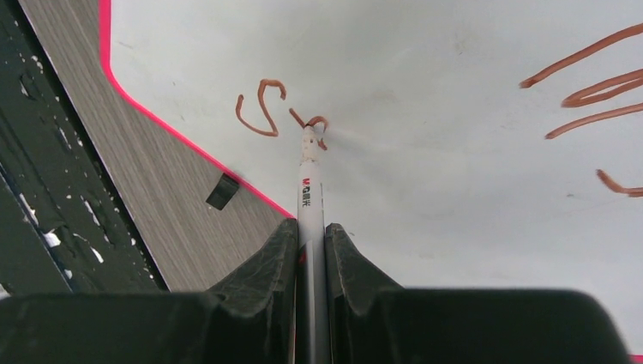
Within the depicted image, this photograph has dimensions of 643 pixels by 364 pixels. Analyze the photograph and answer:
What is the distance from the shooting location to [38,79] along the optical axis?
0.253 m

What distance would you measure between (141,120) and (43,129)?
0.223 feet

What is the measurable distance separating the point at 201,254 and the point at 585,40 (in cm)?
26.9

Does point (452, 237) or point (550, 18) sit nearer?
point (550, 18)

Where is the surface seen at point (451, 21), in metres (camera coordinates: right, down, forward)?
(0.042, -0.051, 0.119)

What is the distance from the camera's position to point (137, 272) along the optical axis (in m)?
0.288

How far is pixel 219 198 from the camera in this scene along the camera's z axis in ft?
0.829

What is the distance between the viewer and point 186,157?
0.274 meters

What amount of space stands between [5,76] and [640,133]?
34.9cm

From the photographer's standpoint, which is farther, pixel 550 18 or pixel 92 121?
pixel 92 121

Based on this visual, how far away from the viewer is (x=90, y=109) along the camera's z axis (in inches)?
10.25

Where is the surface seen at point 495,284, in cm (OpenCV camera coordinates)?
(10.3, 6.1, 21.8)

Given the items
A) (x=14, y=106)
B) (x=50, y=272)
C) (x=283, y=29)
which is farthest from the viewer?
(x=50, y=272)

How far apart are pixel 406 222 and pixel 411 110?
0.080 meters

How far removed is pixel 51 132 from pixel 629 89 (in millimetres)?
322

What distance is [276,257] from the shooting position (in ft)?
0.338

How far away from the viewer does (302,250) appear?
4.95 inches

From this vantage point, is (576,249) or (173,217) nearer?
(576,249)

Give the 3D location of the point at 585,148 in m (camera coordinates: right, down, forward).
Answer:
(0.093, -0.012, 0.130)

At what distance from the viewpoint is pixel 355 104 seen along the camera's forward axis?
16.1 centimetres

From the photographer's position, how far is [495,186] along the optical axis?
161 millimetres

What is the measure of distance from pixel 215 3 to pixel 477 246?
0.174 metres

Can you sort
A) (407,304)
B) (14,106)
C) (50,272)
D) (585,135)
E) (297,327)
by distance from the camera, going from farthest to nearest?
(50,272), (14,106), (585,135), (297,327), (407,304)
